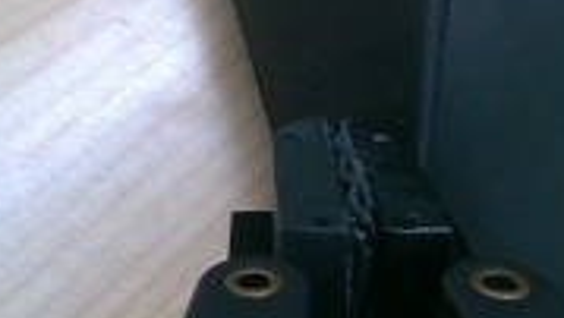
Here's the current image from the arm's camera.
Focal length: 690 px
Prompt: Kindly provide the distance between the spot at pixel [401, 203] and the spot at pixel [266, 102]. Give it in inches. Leave out the unit.
Response: 2.3

Prompt: Kindly provide the distance between the spot at pixel [206, 209] and the spot at pixel [259, 23]. Give it in inches. Leave out the unit.
Response: 1.5

Prompt: Kindly provide the distance between the spot at pixel [222, 218] and the spot at pixel [171, 70]. Give it in inches. Leave out the unit.
Response: 1.2

Prompt: how far away is the spot at pixel [222, 218] from the camera in this shot
Give it in inches. Leave out the unit.
Response: 5.1

